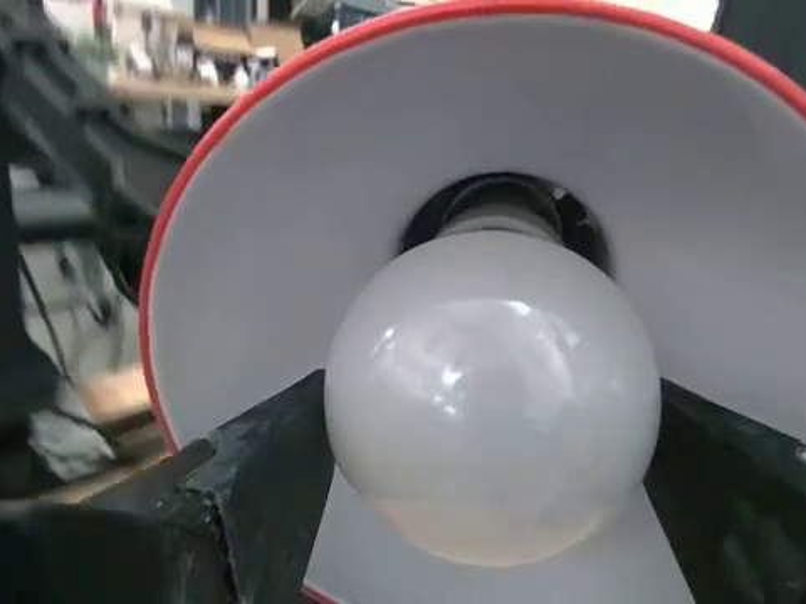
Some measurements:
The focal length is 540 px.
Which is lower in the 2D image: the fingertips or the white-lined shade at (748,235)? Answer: the fingertips
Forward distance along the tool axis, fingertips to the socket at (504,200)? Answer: 2cm
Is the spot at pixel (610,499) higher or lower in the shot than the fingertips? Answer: lower
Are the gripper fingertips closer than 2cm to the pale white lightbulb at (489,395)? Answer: no
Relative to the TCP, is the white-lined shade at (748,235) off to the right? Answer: yes
